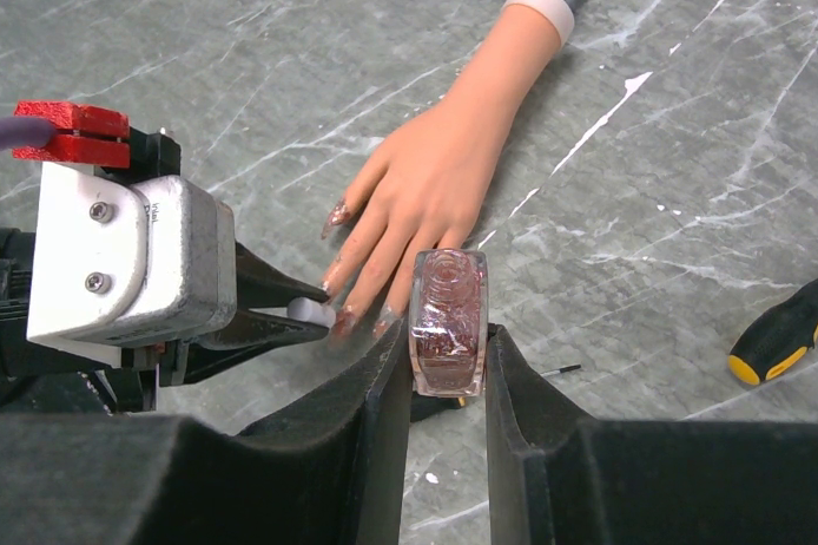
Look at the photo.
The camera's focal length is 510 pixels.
Give the pixel coordinates of a polish bottle.
[448, 319]
